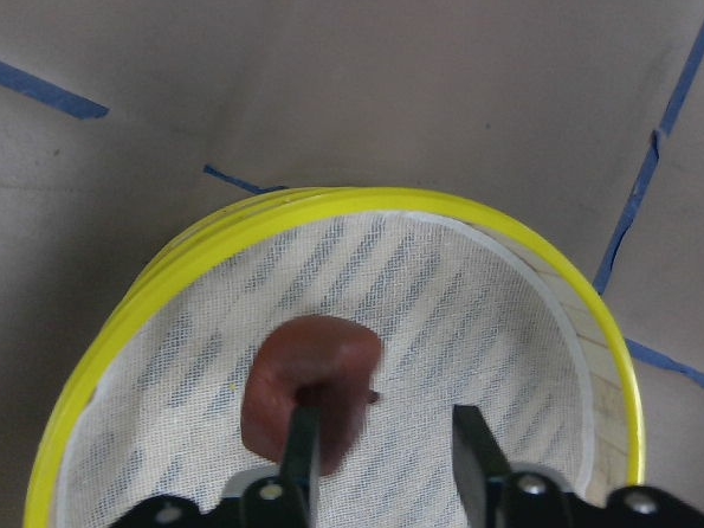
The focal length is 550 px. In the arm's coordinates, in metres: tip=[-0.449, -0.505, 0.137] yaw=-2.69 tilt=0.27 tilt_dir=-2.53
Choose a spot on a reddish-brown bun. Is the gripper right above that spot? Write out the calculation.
Reddish-brown bun: at (315, 359)
Spot straight below the gripper: (365, 418)
Offset right in the picture ≈ -0.016 m
Offset up in the picture ≈ 0.021 m
Picture right, in the arm's axes = (cos(yaw), sin(yaw)) = (cos(-2.69), sin(-2.69)) = (-0.900, -0.436)
Picture up, in the arm's axes = (-sin(yaw), cos(yaw)) = (0.436, -0.900)
Move = offset right × picture right + offset up × picture up = -0.016 × (-0.900, -0.436) + 0.021 × (0.436, -0.900) = (0.024, -0.012) m
New position = tip + move = (-0.449, -0.505) + (0.024, -0.012) = (-0.425, -0.517) m
Distance to move = √(0.024² + (-0.012)²) = 0.027 m
Lined up (within 0.02 m)? 0.027 ≥ 0.02, so no
